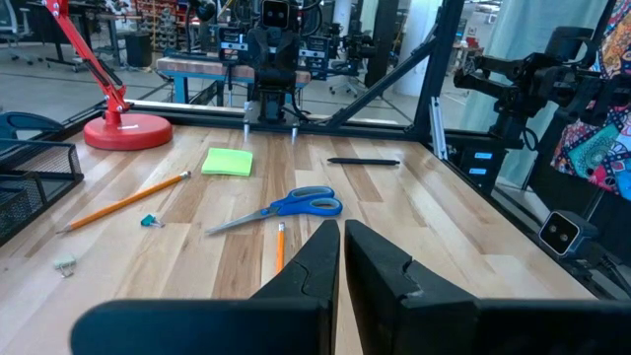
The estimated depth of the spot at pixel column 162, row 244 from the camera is 34.7 centimetres.
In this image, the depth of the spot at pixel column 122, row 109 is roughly 57.5 centimetres.
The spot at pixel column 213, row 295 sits 29.1 centimetres from the camera.
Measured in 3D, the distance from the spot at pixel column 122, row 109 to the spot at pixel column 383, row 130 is 54.9 centimetres.
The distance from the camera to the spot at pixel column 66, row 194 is 41.3 centimetres.
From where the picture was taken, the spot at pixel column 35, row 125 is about 52.8 centimetres away.
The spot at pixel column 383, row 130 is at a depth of 77.4 centimetres.
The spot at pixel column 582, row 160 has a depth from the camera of 195.9 centimetres.
